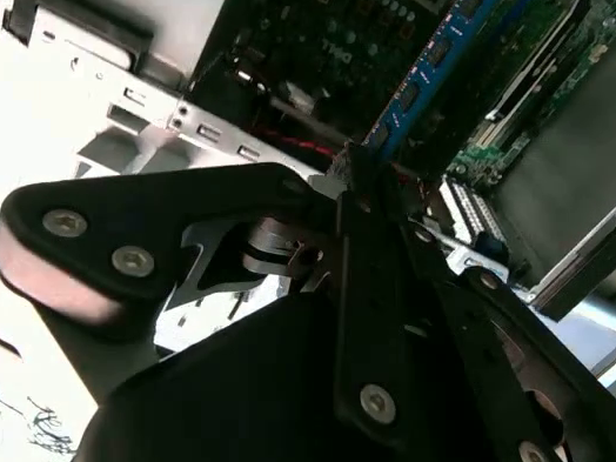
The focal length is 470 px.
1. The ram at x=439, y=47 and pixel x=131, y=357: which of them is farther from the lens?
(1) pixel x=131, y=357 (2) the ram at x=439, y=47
2
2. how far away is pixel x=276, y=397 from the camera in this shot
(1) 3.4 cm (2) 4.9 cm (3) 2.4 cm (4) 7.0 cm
4
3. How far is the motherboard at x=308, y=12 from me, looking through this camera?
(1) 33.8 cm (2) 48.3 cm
1
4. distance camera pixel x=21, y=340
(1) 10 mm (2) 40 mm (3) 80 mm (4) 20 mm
3
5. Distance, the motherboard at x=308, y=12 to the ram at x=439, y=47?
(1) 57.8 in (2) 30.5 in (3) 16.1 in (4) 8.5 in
4
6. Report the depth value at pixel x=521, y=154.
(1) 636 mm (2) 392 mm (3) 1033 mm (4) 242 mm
2
